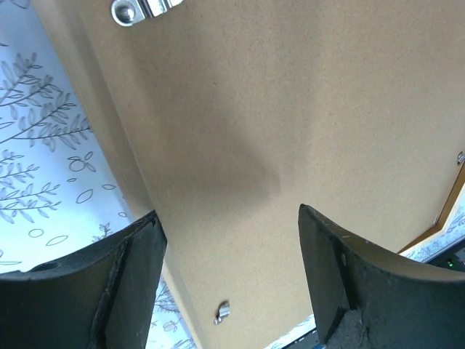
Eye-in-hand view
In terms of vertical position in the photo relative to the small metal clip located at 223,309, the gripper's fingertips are further up.
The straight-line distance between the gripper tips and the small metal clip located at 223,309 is 13.1 centimetres.
